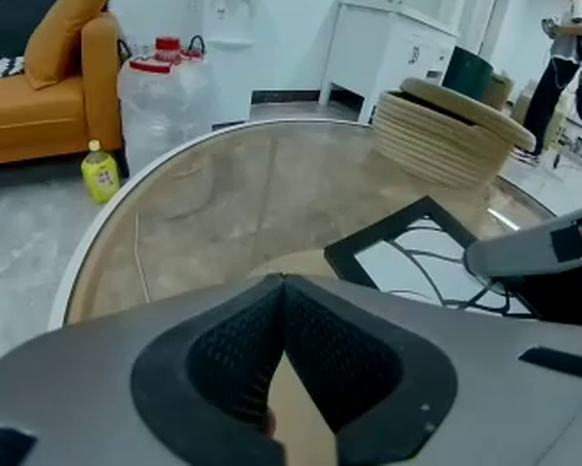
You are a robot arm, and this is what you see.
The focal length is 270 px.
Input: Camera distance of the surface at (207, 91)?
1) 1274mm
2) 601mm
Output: 2
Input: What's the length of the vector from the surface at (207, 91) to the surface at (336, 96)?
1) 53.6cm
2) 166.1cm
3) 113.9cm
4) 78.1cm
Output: 2
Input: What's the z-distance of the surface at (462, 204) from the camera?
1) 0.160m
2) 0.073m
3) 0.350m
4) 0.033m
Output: 3
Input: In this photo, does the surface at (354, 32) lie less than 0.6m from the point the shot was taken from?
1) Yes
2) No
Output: 2
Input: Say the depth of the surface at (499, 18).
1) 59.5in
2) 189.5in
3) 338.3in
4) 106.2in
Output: 4
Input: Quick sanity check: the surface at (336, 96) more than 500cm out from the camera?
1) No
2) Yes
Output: 1
